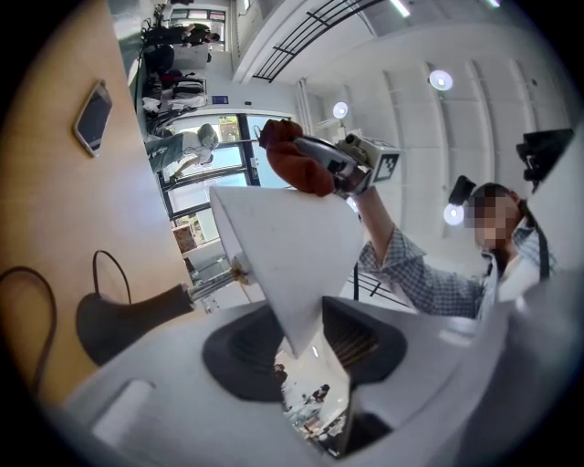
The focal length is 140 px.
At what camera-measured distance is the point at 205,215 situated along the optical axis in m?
3.072

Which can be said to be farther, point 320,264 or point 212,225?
point 212,225

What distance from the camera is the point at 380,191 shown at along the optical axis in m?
3.393

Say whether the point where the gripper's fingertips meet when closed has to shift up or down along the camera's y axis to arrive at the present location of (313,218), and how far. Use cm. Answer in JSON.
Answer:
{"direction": "up", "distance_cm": 6.5}

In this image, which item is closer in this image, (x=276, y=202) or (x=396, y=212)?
(x=276, y=202)

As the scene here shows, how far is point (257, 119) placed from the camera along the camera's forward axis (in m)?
3.183

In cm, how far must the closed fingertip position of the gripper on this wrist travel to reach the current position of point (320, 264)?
3.0

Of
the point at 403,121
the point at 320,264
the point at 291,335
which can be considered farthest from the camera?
the point at 403,121

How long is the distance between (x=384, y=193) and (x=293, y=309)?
4209mm

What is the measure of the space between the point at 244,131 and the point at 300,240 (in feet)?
14.011

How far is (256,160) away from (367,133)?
10.479 ft

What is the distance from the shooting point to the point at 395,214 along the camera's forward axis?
3269 millimetres

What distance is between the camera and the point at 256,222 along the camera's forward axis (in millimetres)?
88

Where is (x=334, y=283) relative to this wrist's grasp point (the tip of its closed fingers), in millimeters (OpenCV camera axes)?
(24, -9, 1)

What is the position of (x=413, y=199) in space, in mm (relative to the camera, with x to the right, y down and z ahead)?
(2951, -828, 2795)

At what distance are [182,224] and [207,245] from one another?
78.0 centimetres

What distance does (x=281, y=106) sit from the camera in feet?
10.555

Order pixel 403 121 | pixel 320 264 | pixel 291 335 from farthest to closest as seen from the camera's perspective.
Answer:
1. pixel 403 121
2. pixel 320 264
3. pixel 291 335

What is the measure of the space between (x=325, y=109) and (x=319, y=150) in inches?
210.17

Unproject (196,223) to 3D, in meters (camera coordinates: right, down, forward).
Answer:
(-2.487, -0.201, 2.957)

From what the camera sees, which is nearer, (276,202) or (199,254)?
(276,202)

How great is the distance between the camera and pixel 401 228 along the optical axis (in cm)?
321.6

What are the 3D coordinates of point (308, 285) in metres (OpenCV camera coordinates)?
(0.009, 0.040, 0.097)

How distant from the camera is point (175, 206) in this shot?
8.552 feet

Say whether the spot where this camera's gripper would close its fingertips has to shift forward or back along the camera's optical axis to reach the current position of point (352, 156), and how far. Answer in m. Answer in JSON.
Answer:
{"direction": "forward", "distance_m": 0.079}

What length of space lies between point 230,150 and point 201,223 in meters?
2.026

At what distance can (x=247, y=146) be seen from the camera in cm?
326.5
